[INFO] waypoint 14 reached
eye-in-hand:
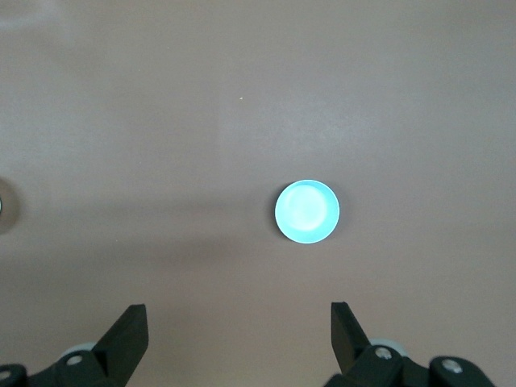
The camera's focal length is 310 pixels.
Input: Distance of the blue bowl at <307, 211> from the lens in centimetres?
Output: 61.3
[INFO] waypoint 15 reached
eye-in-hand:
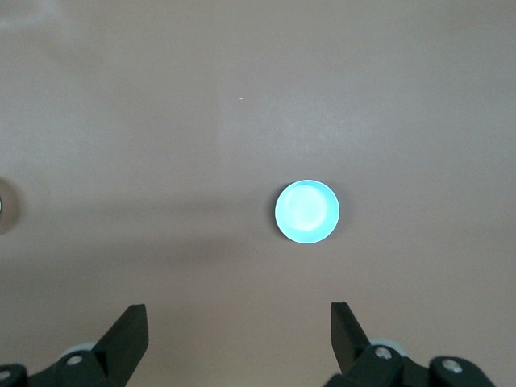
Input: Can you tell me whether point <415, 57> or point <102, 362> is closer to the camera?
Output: point <102, 362>
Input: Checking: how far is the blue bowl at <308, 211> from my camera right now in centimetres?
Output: 61.3
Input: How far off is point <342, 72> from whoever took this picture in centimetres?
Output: 59.1
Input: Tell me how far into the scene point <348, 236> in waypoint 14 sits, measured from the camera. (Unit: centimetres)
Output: 62.7
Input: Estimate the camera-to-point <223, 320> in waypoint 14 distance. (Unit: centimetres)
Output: 64.5
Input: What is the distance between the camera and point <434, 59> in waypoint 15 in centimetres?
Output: 58.8
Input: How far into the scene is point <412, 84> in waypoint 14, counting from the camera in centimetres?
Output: 59.3
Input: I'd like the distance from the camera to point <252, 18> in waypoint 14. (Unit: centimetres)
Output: 58.0
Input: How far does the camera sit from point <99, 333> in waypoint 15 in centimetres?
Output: 65.0
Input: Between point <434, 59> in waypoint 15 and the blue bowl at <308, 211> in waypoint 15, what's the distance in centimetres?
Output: 37.7
